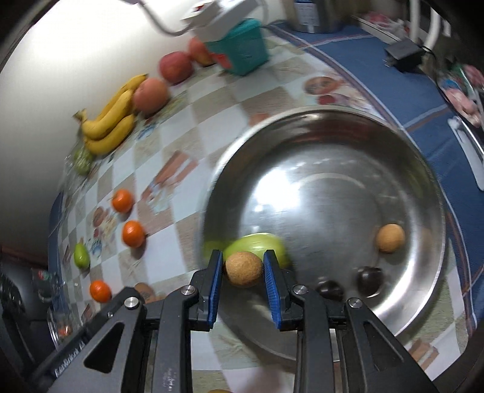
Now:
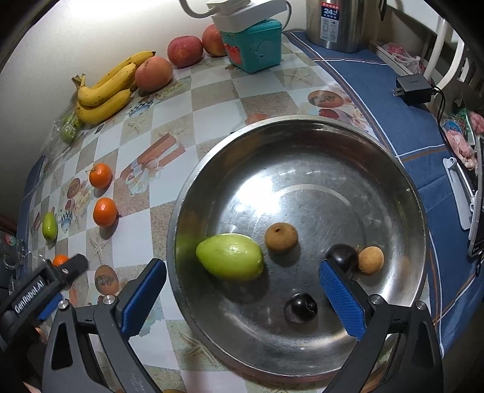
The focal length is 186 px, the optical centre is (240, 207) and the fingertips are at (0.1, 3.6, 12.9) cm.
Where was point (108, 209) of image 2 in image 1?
[136, 231]
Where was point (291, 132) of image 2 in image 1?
[293, 126]
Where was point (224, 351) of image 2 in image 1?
[263, 345]
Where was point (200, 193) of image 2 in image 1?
[220, 200]
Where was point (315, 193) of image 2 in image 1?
[328, 180]
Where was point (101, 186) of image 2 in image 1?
[125, 211]
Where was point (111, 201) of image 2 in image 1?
[136, 222]
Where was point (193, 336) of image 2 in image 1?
[231, 336]
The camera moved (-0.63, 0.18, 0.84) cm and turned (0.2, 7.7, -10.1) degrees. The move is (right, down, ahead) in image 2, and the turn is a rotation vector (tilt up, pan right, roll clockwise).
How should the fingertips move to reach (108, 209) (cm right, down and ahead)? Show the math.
In image 1: (136, 231)
Lens distortion: too large to triangulate
Depth by eye ≈ 17.8 cm
Right of the camera ≈ -15.5 cm
Down from the camera ≈ 0.2 cm
Offset = (right, down, depth) - fingertips = (-15.5, 0.2, 17.8) - (0.1, 3.6, 12.9) = (-15.6, -3.4, 4.9) cm
Is that point where the fingertips would close? no
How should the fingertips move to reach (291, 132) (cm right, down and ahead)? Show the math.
In image 1: (293, 126)
Lens distortion: too large to triangulate
Depth by eye ≈ 16.6 cm
Right of the camera ≈ 4.9 cm
Down from the camera ≈ -7.4 cm
Offset = (right, down, depth) - fingertips = (4.9, -7.4, 16.6) - (0.1, 3.6, 12.9) = (4.8, -11.0, 3.7) cm
Is that point where the fingertips would close? no
